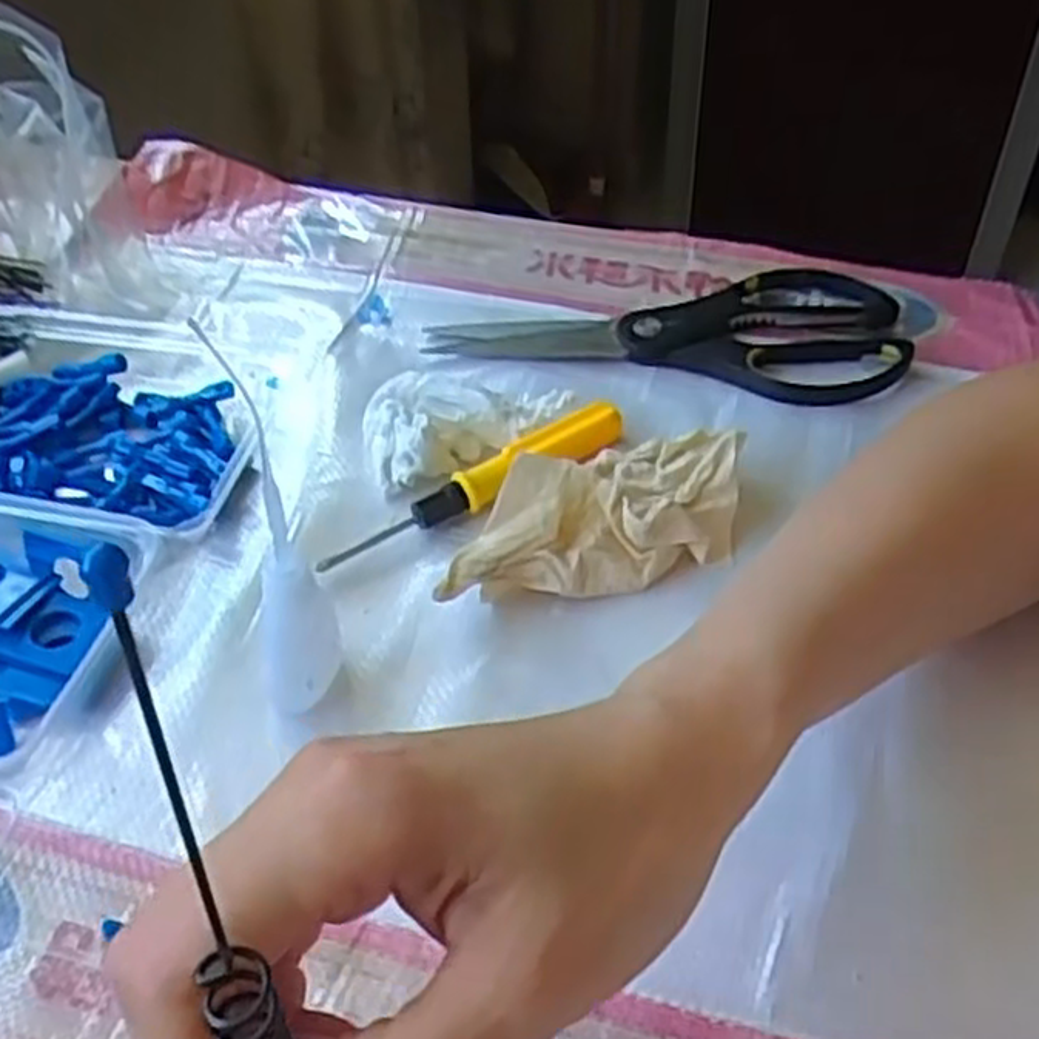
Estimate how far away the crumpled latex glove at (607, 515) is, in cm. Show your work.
Edges: (435, 587), (731, 546)
Physical size across the view ~ 11.5 cm
Size in the image = sqrt((731 - 435)**2 + (587 - 546)**2) = 299 px
Focal length ~ 1100 px
Distance from the camera = focal length * physical size / size in the image = 1100 * 11.5 / 299 = 42.3 cm
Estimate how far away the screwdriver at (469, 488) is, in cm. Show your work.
Edges: (315, 567), (620, 412)
Physical size across the view ~ 14.0 cm
Size in the image = sqrt((620 - 315)**2 + (567 - 412)**2) = 342 px
Distance from the camera = focal length * physical size / size in the image = 1100 * 14.0 / 342 = 45.0 cm
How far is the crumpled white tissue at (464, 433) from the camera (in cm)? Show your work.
Edges: (383, 493), (571, 393)
Physical size across the view ~ 9.2 cm
Size in the image = sqrt((571 - 383)**2 + (493 - 393)**2) = 213 px
Distance from the camera = focal length * physical size / size in the image = 1100 * 9.2 / 213 = 47.5 cm
